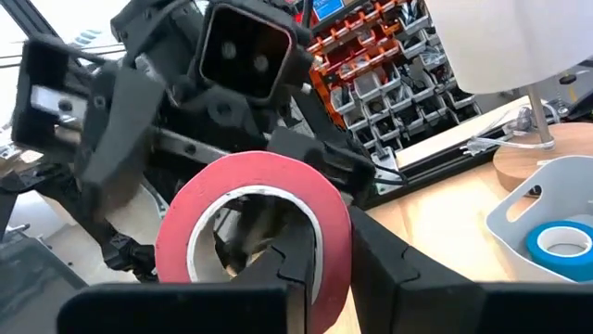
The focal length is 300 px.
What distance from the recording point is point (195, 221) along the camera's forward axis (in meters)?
0.090

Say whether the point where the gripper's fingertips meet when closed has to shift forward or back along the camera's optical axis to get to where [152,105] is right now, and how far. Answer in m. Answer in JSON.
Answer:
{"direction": "forward", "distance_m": 0.023}

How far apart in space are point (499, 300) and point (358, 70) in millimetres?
2219

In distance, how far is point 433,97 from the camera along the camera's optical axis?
6.813 ft

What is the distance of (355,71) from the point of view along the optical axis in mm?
2099

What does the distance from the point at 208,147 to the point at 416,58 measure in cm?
221.8

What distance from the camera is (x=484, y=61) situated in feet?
1.138

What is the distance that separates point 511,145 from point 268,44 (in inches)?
17.48

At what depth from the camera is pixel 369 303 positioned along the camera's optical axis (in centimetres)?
7.6

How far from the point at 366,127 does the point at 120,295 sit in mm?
2191

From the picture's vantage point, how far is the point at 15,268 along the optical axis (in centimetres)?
105.9

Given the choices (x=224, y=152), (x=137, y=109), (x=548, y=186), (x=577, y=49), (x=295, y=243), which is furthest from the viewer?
(x=548, y=186)

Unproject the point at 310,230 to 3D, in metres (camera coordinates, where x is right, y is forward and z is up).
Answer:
(0.004, 0.085, -0.017)

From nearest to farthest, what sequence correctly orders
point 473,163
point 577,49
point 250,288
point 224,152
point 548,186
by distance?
point 250,288
point 224,152
point 577,49
point 548,186
point 473,163

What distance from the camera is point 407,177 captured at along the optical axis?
1.917ft

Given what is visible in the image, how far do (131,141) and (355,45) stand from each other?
87.01 inches

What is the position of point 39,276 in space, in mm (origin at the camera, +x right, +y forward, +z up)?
(-943, 1084, -388)

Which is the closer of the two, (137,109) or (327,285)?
(327,285)

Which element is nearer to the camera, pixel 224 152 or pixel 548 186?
pixel 224 152

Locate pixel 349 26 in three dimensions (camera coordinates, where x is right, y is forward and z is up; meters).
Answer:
(0.357, 2.027, 0.973)

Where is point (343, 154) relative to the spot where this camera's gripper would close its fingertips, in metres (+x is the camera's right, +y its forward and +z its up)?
(0.015, 0.056, 0.027)

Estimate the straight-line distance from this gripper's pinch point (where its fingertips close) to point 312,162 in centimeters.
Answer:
4.8

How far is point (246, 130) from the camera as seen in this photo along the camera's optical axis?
0.163 metres

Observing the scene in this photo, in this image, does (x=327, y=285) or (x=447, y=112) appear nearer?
(x=327, y=285)

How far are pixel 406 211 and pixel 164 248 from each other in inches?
19.72

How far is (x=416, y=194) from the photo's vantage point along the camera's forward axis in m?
0.555

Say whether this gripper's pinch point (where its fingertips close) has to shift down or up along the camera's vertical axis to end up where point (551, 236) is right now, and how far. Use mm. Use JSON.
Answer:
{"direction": "down", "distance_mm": 54}
